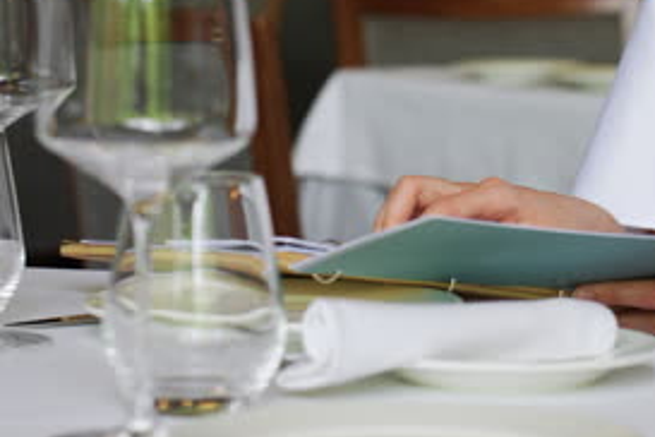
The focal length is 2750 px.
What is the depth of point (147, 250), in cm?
128.0
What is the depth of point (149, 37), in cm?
126.2
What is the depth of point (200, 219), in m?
1.312
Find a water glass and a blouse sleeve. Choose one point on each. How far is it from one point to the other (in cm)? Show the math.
Water glass: at (197, 298), depth ≈ 129.1 cm
Blouse sleeve: at (653, 114), depth ≈ 202.8 cm
Difference in the image plane ≈ 25.5 cm
Depth difference = 202.8 − 129.1 = 73.7 cm
Distance = √(difference in the image plane² + depth difference²) = √(25.5² + 73.7²) = 78.0 cm
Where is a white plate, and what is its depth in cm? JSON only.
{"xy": [531, 370], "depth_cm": 140.3}
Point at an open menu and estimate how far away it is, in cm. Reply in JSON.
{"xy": [495, 255], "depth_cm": 153.5}
